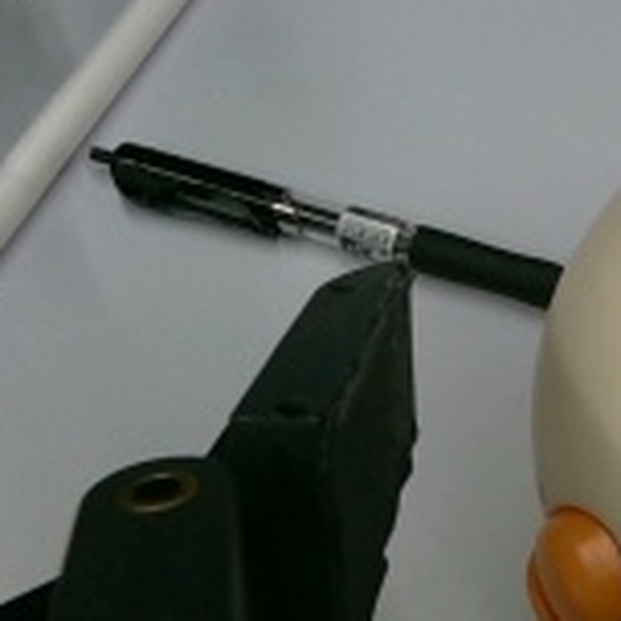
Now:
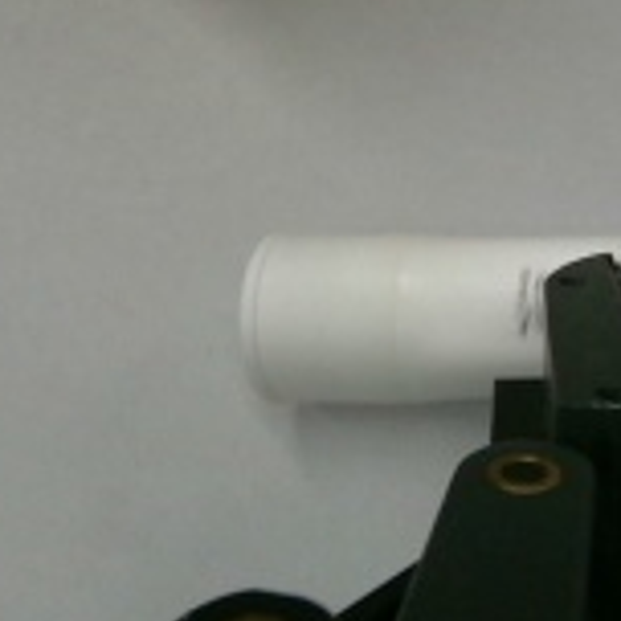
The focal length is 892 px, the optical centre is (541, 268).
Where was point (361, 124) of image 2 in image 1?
out of view
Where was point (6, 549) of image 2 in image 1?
out of view
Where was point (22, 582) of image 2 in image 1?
out of view
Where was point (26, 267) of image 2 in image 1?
out of view
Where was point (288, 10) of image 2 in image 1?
out of view
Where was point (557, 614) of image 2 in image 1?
on the gripper
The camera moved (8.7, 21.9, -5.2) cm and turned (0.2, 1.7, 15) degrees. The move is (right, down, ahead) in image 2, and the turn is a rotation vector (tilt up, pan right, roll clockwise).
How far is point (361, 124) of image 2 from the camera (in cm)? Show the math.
Match in image 1: out of view, so can't triangulate
Depth by eye ≈ 16.1 cm
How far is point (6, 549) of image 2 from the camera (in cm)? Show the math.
Match in image 1: out of view, so can't triangulate
Depth by eye ≈ 12.8 cm
